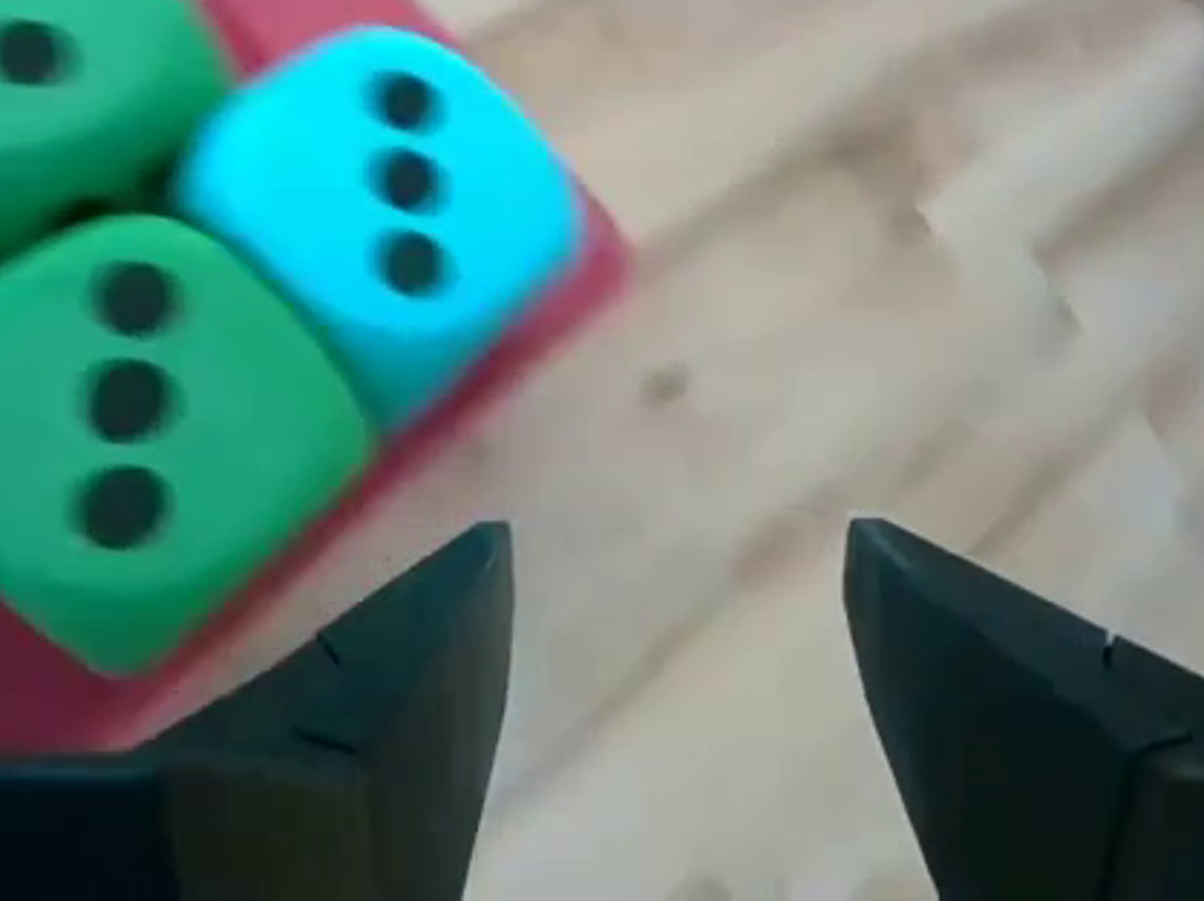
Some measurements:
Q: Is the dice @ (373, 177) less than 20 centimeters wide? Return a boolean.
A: True
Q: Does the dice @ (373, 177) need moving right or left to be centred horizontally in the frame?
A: right
